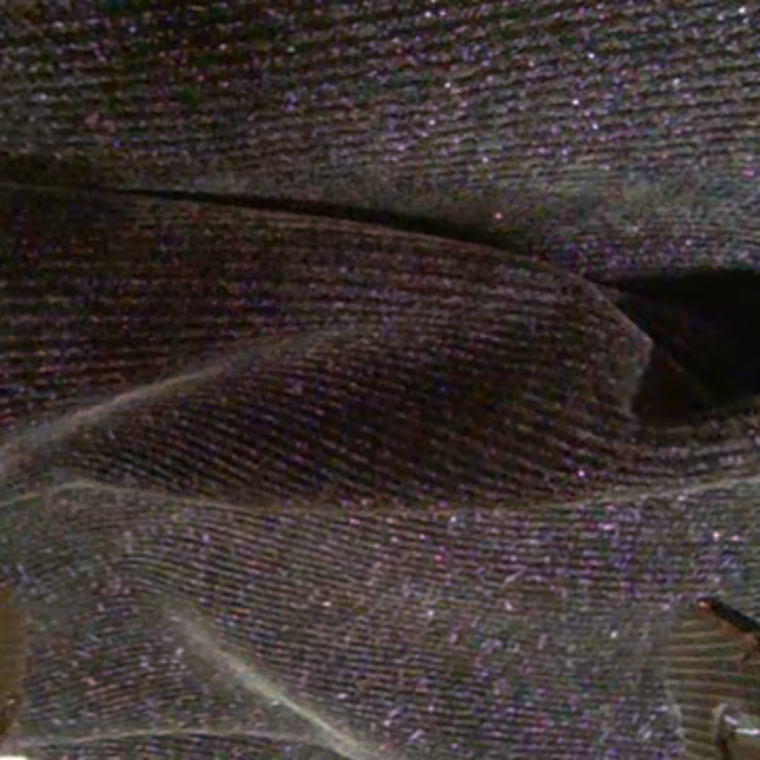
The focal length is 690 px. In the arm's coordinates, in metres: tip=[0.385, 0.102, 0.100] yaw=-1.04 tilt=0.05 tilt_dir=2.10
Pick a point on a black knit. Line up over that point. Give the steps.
Black knit: pixel (349, 381)
Going straight down, the gripper lands at: (357, 489)
Gap right in the picture ≈ -0.001 m
Gap up in the picture ≈ 0.022 m
Picture right, in the arm's axes = (cos(yaw), sin(yaw)) = (cos(-1.04), sin(-1.04)) = (0.506, -0.862)
Picture up, in the arm's axes = (-sin(yaw), cos(yaw)) = (0.862, 0.506)
Move = gap right × picture right + gap up × picture up = -0.001 × (0.506, -0.862) + 0.022 × (0.862, 0.506) = (0.018, 0.012) m
Goal = tip + move = (0.385, 0.102) + (0.018, 0.012) = (0.403, 0.114) m
Length of the move = √(0.018² + 0.012²) = 0.022 m
Lined up before the move (within 0.02 m)? 0.022 ≥ 0.02, so no
